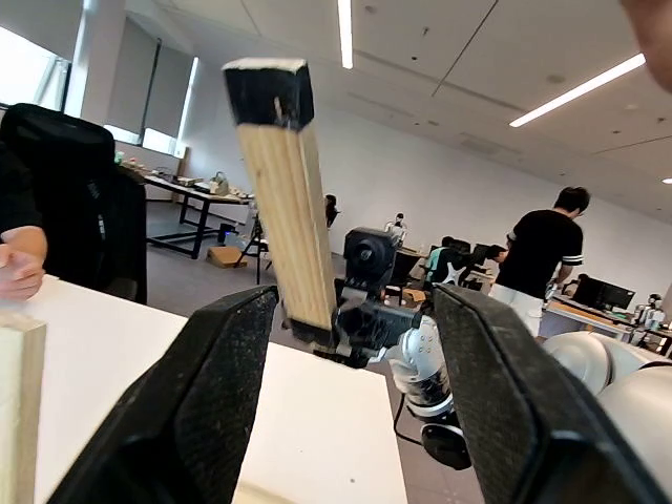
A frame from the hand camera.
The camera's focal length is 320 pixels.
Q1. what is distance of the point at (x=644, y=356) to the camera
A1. Roughly 25.8 centimeters from the viewpoint.

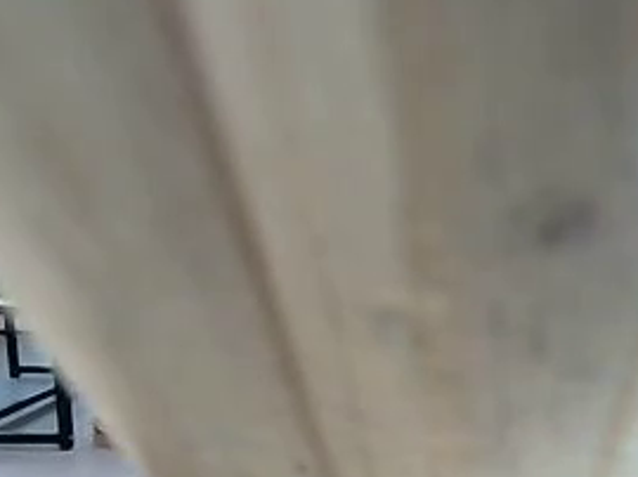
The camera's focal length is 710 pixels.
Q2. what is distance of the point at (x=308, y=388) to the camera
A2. Roughly 5.0 centimeters from the viewpoint.

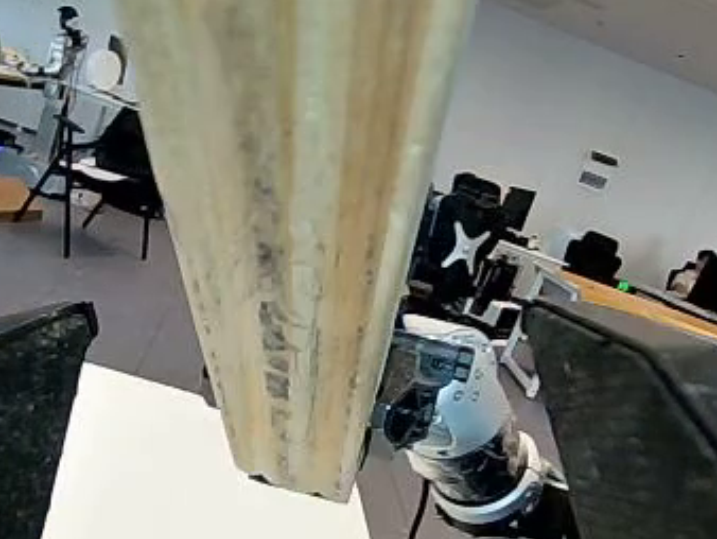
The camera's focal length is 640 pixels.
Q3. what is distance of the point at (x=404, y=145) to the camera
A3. Roughly 7.1 centimeters from the viewpoint.

